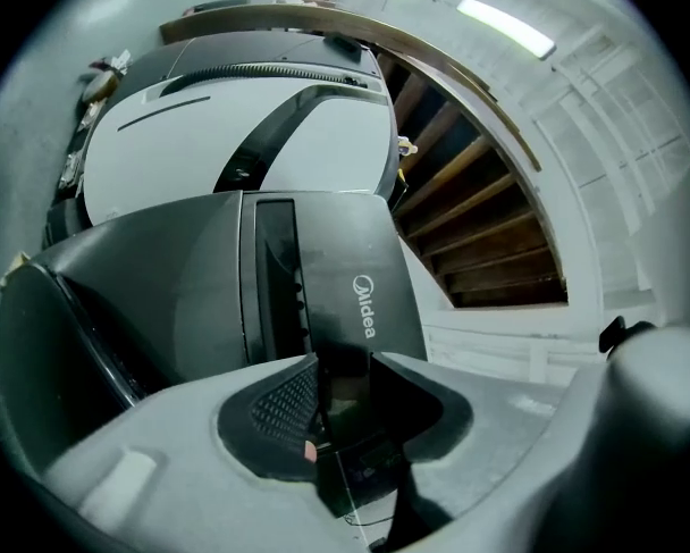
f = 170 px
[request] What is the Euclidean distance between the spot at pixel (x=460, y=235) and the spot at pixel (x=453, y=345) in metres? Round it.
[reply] Roughly 1.61 meters in a straight line.
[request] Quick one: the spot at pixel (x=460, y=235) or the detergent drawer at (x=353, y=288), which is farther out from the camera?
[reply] My answer is the spot at pixel (x=460, y=235).
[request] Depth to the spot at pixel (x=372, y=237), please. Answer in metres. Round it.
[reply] That's 0.12 meters.
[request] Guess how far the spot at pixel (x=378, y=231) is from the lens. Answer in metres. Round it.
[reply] Somewhere near 0.13 meters.
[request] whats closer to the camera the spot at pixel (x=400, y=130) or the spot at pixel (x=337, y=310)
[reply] Pretty sure it's the spot at pixel (x=337, y=310).
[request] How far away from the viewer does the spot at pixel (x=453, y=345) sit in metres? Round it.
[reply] The camera is 2.05 meters from the spot at pixel (x=453, y=345).
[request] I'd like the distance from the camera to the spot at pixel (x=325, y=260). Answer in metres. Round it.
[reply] The spot at pixel (x=325, y=260) sits about 0.12 meters away.
